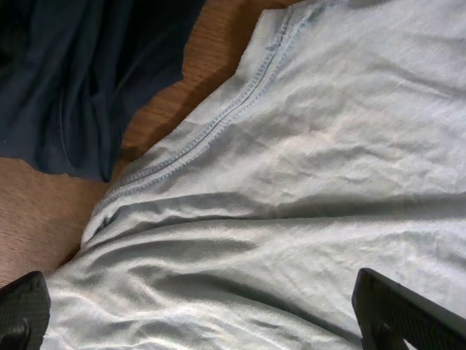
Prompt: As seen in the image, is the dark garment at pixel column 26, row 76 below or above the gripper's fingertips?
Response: above

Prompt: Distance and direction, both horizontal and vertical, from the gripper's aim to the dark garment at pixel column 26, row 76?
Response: left by 0.079 m and up by 0.050 m

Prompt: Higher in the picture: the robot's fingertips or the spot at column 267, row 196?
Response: the spot at column 267, row 196

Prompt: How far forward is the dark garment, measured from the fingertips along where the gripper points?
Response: 0.075 m

